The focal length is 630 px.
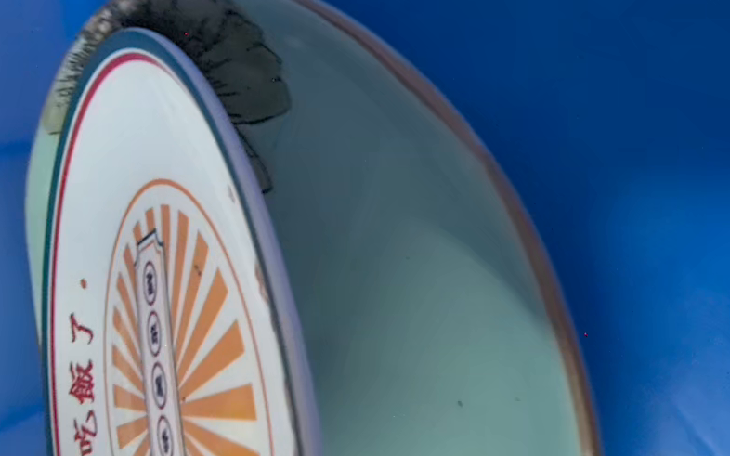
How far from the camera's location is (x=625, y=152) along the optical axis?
0.12 meters

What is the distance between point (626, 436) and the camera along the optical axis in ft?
0.44

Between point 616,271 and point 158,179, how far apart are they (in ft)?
0.35

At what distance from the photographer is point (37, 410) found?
238 mm

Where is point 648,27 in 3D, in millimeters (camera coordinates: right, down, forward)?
(51, -34, 114)

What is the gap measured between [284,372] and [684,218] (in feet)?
0.26

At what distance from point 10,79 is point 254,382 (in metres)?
0.15

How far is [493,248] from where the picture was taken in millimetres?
120

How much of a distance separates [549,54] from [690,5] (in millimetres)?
25

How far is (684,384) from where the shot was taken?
125 mm

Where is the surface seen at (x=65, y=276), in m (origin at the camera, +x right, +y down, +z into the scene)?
(-0.098, 0.014, 0.200)

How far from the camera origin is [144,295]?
0.17 metres

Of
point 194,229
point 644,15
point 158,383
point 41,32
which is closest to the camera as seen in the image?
point 644,15

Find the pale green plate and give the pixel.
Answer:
[444,357]

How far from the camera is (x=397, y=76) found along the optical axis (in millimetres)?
122

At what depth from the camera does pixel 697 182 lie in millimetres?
116

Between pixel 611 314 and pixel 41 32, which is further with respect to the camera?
pixel 41 32

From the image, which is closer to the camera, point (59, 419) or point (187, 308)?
point (187, 308)
